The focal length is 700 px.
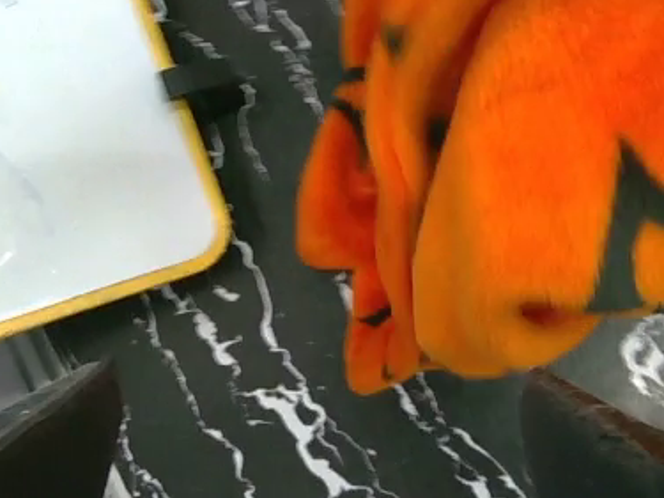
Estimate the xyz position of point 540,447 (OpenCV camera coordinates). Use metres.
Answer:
(0.042, 0.040, 0.136)

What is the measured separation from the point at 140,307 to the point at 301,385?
89 mm

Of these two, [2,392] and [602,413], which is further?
[2,392]

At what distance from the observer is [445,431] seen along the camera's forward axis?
1.024ft

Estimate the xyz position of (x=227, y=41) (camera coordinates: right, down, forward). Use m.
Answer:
(-0.049, -0.096, 0.331)

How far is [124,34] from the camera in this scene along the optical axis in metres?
0.306

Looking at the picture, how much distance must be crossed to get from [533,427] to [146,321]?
23.8cm

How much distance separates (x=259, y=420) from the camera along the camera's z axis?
328 mm

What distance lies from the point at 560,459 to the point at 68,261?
215 millimetres

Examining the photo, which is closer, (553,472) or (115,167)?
(553,472)

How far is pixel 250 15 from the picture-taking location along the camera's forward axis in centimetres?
32.9

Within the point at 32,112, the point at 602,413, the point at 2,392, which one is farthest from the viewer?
the point at 2,392

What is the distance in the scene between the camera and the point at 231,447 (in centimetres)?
33.1

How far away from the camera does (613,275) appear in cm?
14.0

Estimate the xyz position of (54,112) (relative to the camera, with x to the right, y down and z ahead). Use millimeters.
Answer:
(-114, -56, 288)

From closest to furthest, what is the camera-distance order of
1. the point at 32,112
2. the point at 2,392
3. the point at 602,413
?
the point at 602,413
the point at 32,112
the point at 2,392

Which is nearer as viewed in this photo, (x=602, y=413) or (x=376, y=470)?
(x=602, y=413)

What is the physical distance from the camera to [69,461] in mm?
119

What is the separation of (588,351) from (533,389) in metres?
0.169

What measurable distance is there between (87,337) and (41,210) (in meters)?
0.091

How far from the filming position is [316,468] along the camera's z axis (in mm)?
323

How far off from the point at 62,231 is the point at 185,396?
0.340 feet

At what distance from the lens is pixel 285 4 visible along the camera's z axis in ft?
1.069
